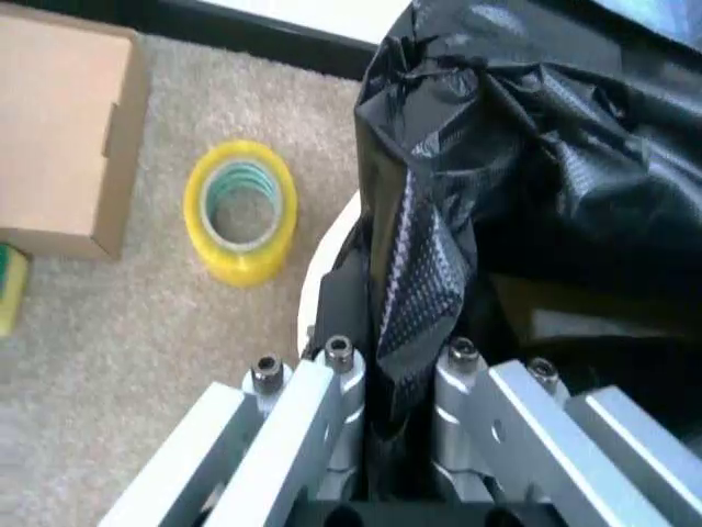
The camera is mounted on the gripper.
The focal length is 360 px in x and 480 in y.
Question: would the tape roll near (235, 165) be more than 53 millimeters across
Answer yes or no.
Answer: yes

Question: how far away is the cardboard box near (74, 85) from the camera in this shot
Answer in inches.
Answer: about 14.8 inches

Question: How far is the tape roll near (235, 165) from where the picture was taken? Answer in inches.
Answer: about 15.9 inches

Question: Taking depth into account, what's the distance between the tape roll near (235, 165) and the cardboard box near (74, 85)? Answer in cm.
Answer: about 17.8 centimeters

